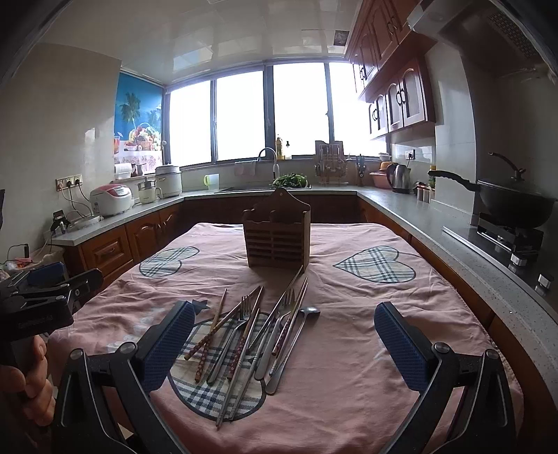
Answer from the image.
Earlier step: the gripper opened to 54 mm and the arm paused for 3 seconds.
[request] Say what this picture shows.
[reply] A kitchen with a pile of utensils and a brown slatted holder on a pink cloth, seen from between gripper fingers.
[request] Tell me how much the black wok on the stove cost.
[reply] Can't tell its price from a photo.
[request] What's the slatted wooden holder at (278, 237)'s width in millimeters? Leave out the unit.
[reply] 152
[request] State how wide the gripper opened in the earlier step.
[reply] The gripper opened to 54 mm.
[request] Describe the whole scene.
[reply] A table covered with a pink cloth with plaid heart patches stands in a kitchen, holding loose forks, spoons and chopsticks in front of a brown slatted holder. Counters with brown wooden cabinets run around it, with a rice cooker on the left and a black wok on a stove on the right. Bright windows fill the back, and dark gripper parts with blue-grey pads show in the foreground.
